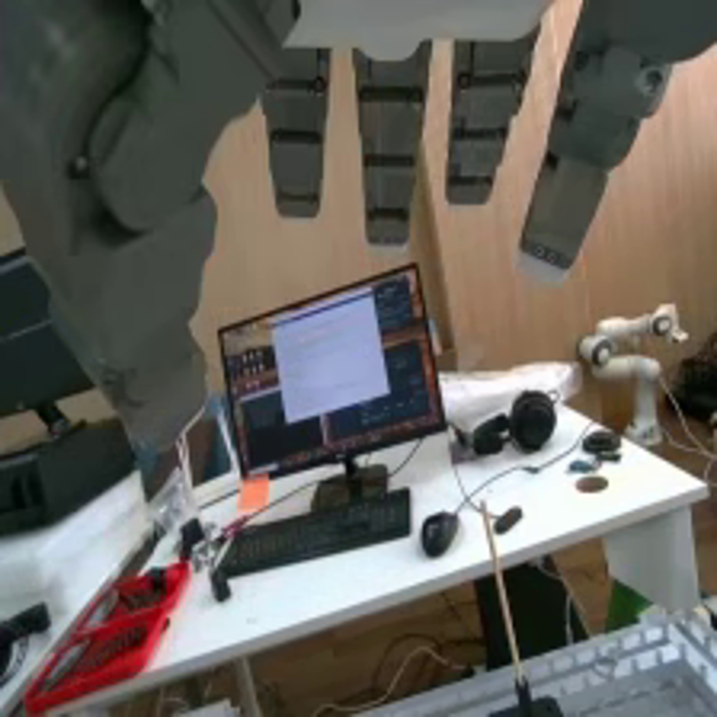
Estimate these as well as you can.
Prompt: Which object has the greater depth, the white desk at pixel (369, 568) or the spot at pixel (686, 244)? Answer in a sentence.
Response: It would be the spot at pixel (686, 244).

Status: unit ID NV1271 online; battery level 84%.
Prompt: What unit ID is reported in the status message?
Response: NV1271

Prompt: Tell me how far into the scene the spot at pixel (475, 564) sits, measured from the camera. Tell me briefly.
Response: About 75.0 centimeters.

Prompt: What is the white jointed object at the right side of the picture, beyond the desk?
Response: It is a white robotic arm.

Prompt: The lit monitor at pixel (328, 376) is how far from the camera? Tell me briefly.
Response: About 111.0 centimeters.

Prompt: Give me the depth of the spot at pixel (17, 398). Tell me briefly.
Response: Roughly 119.9 centimeters.

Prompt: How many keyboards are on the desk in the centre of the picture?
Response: There is one keyboard on the desk.

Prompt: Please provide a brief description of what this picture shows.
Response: The picture shows a robotic hand extending over a white desk that holds a lit monitor, a keyboard, a mouse and headphones, with a white robotic arm in the background.

